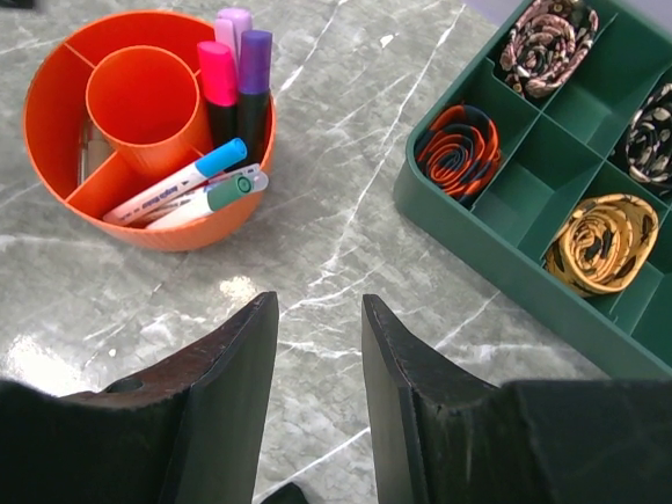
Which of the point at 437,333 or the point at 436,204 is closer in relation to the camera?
the point at 436,204

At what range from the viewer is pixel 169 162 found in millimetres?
273

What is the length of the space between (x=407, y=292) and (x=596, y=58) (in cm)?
26.8

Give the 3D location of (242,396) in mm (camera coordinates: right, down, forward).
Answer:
(-21, 33, 102)

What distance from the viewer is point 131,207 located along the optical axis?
0.956 ft

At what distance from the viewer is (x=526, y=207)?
0.39 meters

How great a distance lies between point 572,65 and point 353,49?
18.6 cm

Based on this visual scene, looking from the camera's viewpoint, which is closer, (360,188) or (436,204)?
(436,204)

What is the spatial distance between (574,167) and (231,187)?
0.907 ft

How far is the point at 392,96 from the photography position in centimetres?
41.1

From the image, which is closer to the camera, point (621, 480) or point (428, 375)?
point (621, 480)

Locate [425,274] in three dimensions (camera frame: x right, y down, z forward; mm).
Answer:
(73, 18, 373)

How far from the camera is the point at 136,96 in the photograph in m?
0.28

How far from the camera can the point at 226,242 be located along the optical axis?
1.182ft

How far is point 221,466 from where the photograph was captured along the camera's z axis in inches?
3.40

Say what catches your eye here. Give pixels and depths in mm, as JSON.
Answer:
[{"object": "organiser", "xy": [145, 100], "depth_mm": 285}]

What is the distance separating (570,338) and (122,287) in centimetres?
34.6

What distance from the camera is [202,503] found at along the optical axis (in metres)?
0.08
